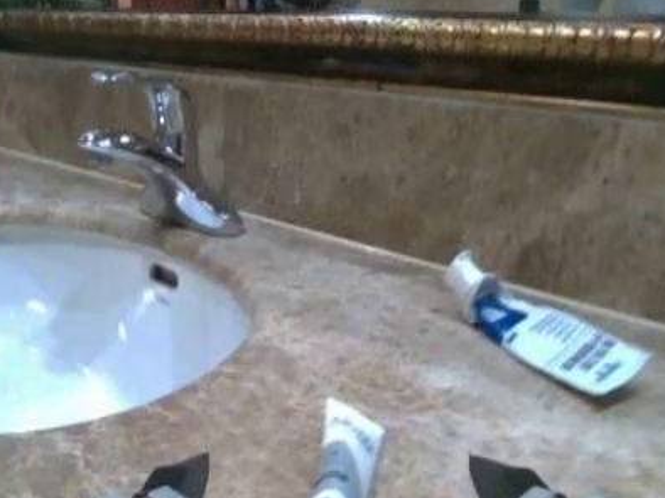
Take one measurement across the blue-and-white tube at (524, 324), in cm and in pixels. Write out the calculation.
Real size ≈ 14.3 cm
Edges: (447, 281), (629, 382)
Apparent size = √((629 − 447)² + (382 − 281)²) = 208 px
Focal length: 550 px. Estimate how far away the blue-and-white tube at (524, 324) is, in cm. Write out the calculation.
Depth = focal length × real size ÷ apparent size = 550 × 14.3 ÷ 208 = 37.8 cm
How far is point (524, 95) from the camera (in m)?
0.48
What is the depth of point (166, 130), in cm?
59.8
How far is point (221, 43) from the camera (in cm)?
64.5
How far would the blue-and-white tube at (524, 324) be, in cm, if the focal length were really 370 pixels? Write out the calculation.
Depth = focal length × real size ÷ apparent size = 370 × 14.3 ÷ 208 = 25.4 cm
